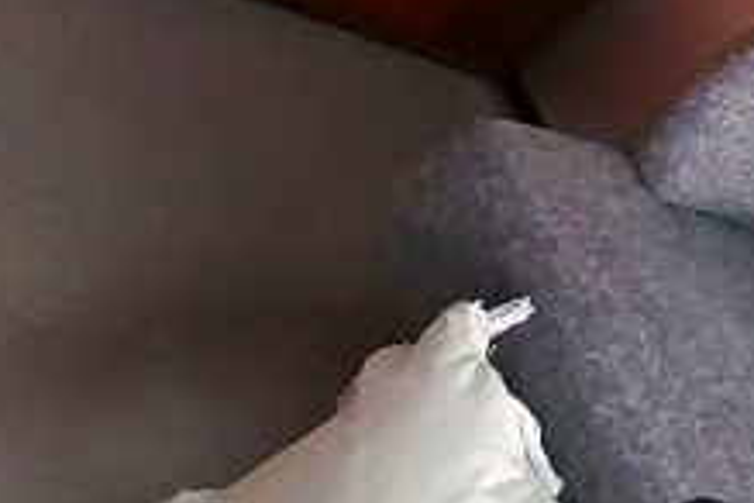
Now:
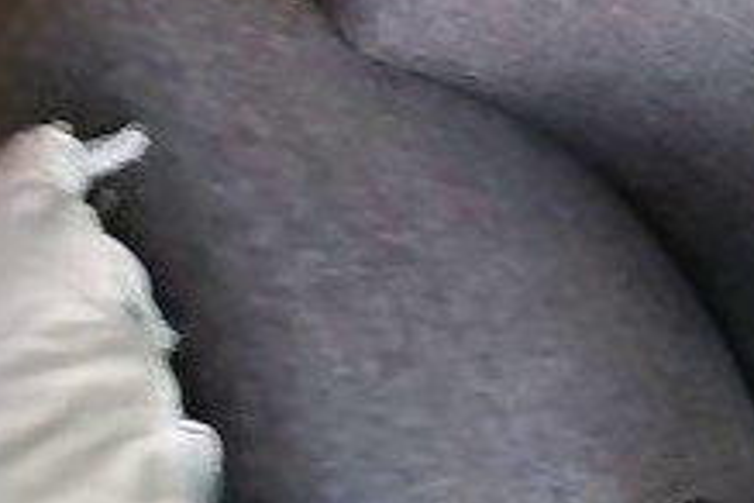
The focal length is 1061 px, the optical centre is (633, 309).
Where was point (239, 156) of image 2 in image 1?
[605, 323]
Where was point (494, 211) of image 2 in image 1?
out of view
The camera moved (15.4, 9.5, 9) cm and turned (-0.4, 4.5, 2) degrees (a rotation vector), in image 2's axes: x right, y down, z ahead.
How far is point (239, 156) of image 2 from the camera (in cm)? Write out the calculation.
Same point in image 1: (605, 323)
Lens distortion: small
Without the rotation = (605, 323) rotated by (0.4, -4.5, -2) degrees = (522, 318)
Shift in x = 522 - 239 = 283 px
Pixels from centre = 522 - 633 = -111 px
Depth = (focal length * move right - pixels from centre * move ahead) / shift = (1061 * 15.4 - (-111) * 9) / 283 = (16339.4 - (-999)) / 283 = 17338.4 / 283 = 61.3 cm
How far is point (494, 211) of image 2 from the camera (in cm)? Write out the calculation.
Same point in image 1: out of view, so can't triangulate
Depth ~ 78.9 cm
